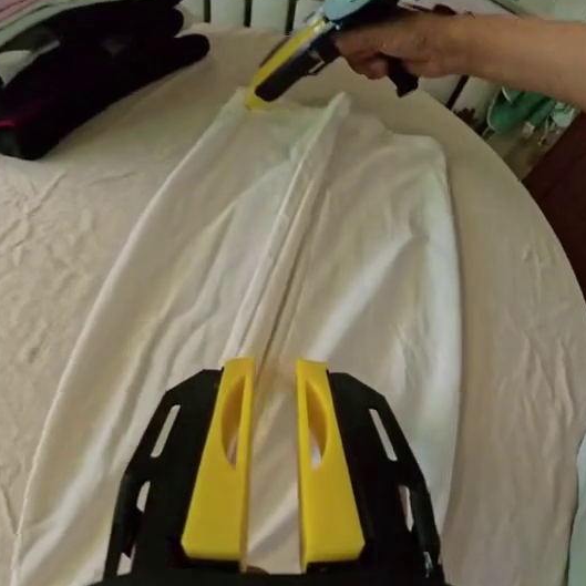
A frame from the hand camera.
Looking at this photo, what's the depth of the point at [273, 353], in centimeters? ~18.1 cm.
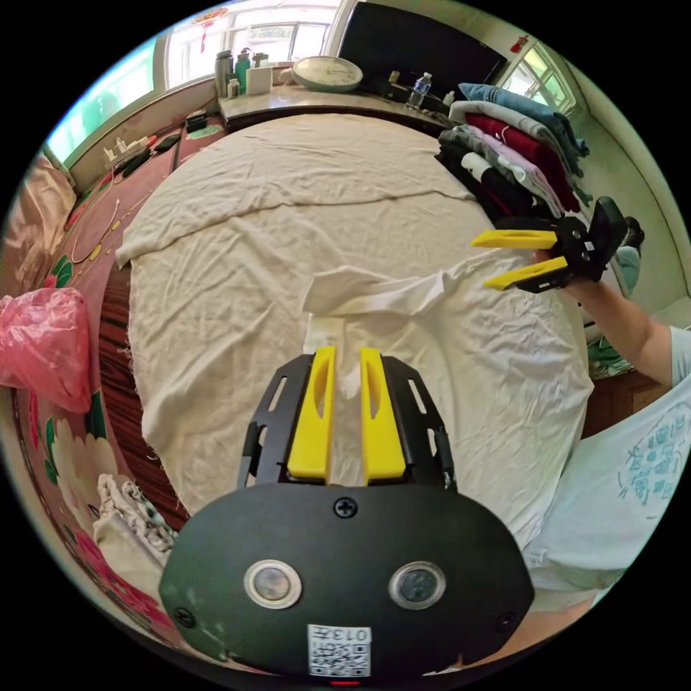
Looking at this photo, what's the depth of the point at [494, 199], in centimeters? ~30.7 cm.
